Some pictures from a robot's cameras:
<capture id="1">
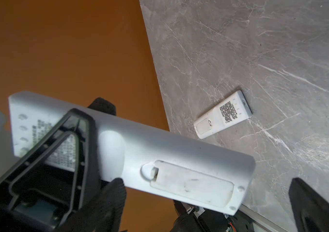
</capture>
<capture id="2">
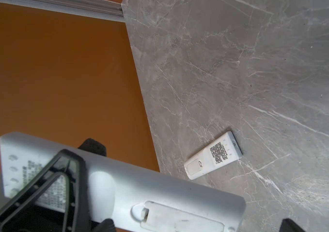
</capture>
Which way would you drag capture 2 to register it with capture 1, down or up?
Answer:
up
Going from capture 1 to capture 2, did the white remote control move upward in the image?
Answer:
no
